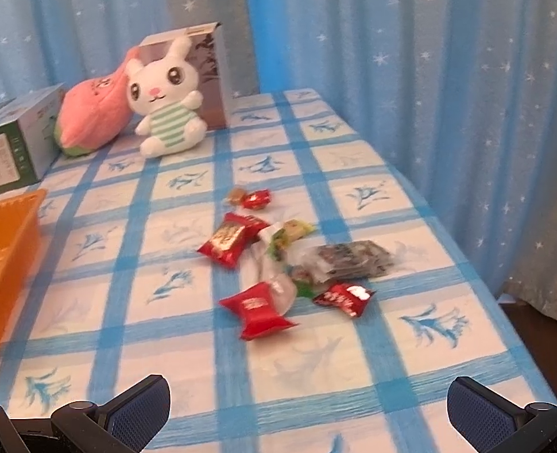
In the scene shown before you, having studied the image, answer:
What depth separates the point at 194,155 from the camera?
2.235 ft

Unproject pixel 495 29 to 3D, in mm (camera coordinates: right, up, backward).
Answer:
(468, 455, -798)

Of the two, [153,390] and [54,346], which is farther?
[54,346]

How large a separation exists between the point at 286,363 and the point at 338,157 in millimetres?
362

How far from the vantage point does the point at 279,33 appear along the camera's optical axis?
89.3 cm

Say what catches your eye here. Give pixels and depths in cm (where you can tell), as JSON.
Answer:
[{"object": "dark clear bag", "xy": [352, 257]}, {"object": "red packet", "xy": [257, 310], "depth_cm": 35.2}, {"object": "small candy", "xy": [255, 196], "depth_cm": 53.2}]

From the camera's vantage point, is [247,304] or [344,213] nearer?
[247,304]

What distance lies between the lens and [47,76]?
0.96 meters

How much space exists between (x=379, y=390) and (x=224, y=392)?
0.12 metres

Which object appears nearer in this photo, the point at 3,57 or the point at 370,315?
the point at 370,315

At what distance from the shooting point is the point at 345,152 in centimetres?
62.7

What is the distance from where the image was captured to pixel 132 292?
429 millimetres

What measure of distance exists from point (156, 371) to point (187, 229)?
210 mm

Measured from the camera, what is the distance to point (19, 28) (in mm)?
858

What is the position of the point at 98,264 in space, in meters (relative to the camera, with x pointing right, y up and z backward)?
(-0.214, -0.040, -0.478)

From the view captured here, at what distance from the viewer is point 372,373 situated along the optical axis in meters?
0.31

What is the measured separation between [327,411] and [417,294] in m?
0.15

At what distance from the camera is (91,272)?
0.47 meters
